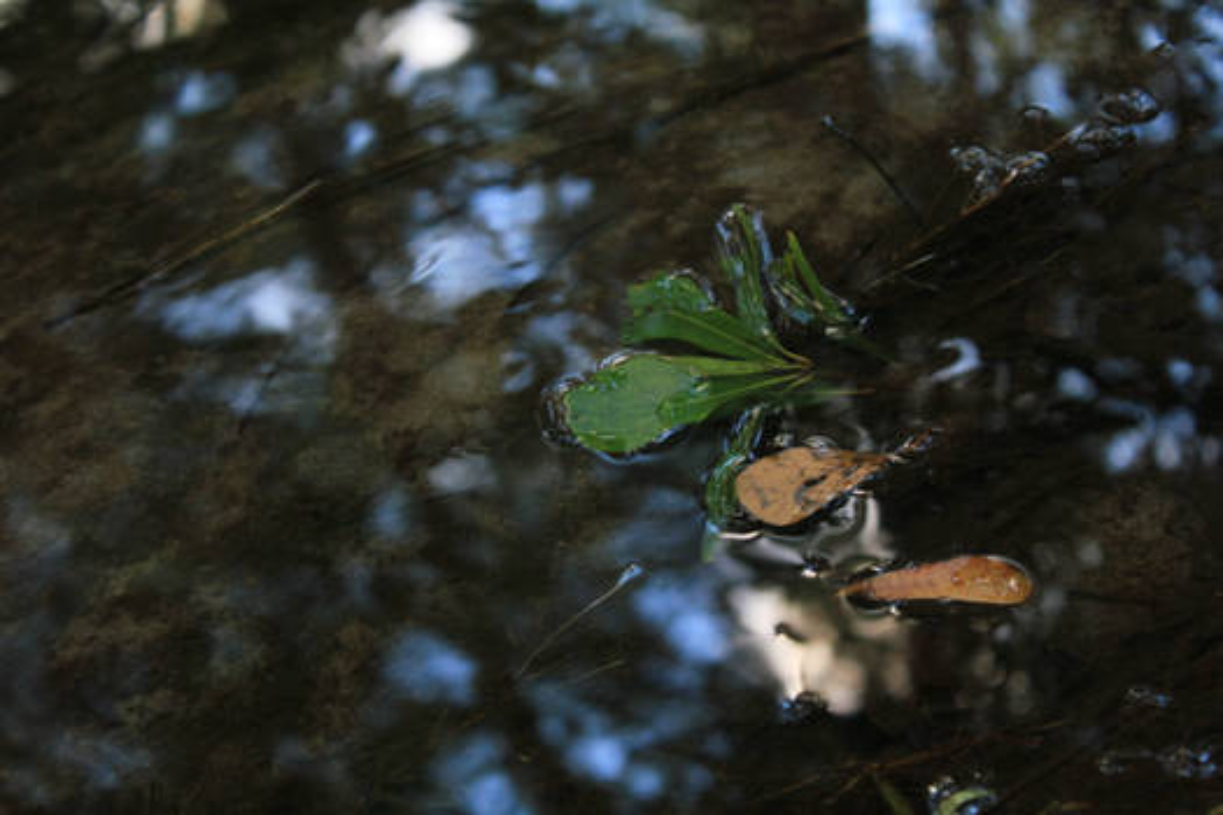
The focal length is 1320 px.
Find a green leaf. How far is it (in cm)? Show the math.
Location: (662, 397)
Endpoints: (564, 417), (802, 369)
Size in the image = sqrt((802 - 564)^2 + (417 - 369)^2) = 243 px
True size ≈ 6.1 cm
Depth = focal length * true size / size in the image = 1320 * 6.1 / 243 = 33.1 cm
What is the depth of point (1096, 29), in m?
0.411
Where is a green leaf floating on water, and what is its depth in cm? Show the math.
Location: (713, 331)
Endpoints: (576, 438), (811, 271)
Size in the image = sqrt((811 - 576)^2 + (438 - 271)^2) = 288 px
True size ≈ 7.4 cm
Depth = focal length * true size / size in the image = 1320 * 7.4 / 288 = 33.9 cm
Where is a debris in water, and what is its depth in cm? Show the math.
Location: (949, 583)
Endpoints: (837, 592), (1030, 578)
Size in the image = sqrt((1030 - 837)^2 + (592 - 578)^2) = 194 px
True size ≈ 4.5 cm
Depth = focal length * true size / size in the image = 1320 * 4.5 / 194 = 30.6 cm
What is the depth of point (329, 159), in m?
0.416
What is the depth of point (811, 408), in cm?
33.4
